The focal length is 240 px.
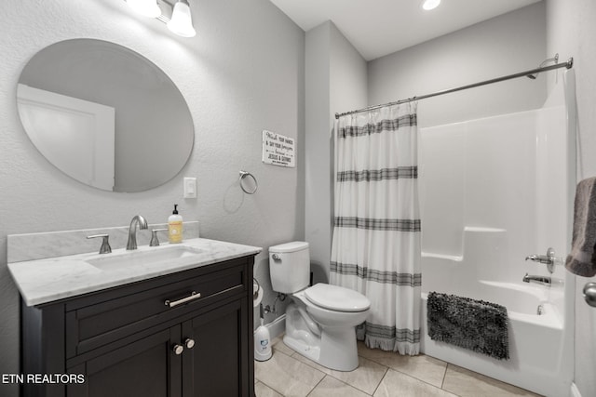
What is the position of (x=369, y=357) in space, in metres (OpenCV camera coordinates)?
(0.50, 1.12, 1.71)

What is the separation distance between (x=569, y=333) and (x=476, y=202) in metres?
1.17

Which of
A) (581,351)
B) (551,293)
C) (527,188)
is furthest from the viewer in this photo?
(527,188)

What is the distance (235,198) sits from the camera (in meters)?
1.65

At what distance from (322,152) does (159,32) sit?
1.36 m

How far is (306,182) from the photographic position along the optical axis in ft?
7.37

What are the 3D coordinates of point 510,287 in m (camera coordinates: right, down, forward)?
(1.74, 0.73, 1.99)

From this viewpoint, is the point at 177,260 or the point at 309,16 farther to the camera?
the point at 309,16

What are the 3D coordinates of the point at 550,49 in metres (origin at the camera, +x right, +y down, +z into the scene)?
(1.91, -1.13, 1.84)

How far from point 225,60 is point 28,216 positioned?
51.5 inches

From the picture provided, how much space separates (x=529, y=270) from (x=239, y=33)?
9.48ft

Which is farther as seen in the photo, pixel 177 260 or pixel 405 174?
pixel 405 174

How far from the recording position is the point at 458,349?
161 centimetres

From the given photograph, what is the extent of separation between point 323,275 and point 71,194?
1.76 m

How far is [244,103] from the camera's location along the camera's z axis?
1.71 m

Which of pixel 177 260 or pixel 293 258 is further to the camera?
pixel 293 258

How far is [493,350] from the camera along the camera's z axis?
4.82 feet

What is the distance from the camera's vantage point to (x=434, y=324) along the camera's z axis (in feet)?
5.46

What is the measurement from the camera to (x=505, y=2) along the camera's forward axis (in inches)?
78.0

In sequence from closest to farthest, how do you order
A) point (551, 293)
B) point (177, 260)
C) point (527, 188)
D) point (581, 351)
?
point (177, 260), point (581, 351), point (551, 293), point (527, 188)

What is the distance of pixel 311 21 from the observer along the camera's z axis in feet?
7.01

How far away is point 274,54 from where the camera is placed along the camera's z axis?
1953mm

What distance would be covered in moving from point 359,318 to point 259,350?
0.74m
